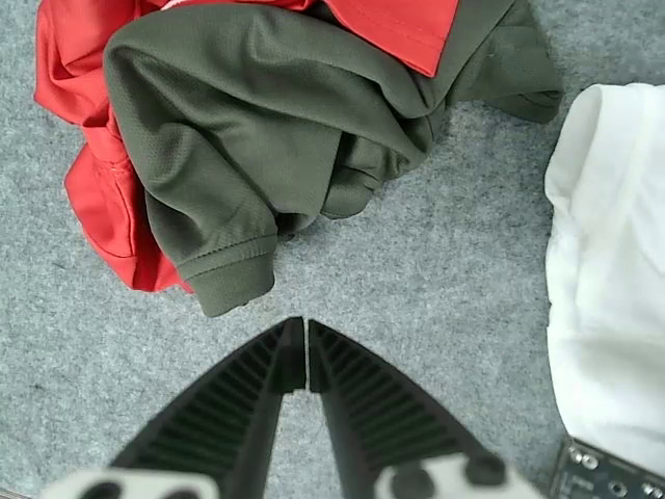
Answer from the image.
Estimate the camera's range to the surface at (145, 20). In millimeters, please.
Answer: 182
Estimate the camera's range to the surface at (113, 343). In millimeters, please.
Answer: 291
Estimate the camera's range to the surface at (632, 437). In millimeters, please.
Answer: 237
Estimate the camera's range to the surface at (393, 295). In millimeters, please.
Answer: 260
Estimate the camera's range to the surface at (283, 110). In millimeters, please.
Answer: 201
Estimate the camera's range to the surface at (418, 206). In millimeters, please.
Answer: 254
